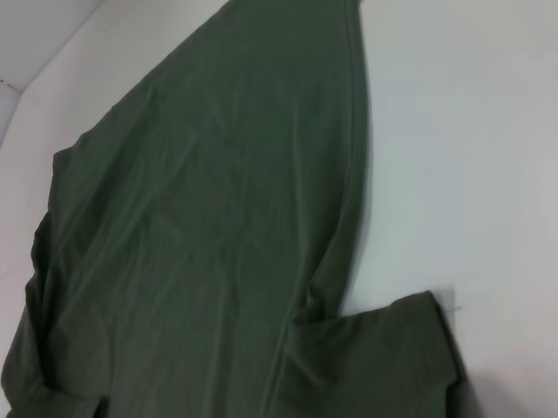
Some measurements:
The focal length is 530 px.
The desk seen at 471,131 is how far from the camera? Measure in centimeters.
About 28.7 cm.
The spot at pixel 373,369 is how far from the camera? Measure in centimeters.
About 26.0 cm.
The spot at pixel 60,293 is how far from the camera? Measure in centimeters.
About 55.7 cm.
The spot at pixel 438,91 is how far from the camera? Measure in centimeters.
About 31.6 cm.
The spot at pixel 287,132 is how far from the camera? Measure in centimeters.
About 40.4 cm.
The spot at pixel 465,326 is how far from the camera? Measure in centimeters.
About 24.1 cm.
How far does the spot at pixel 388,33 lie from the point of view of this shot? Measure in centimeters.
About 37.5 cm.
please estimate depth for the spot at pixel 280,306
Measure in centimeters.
About 32.2 cm.
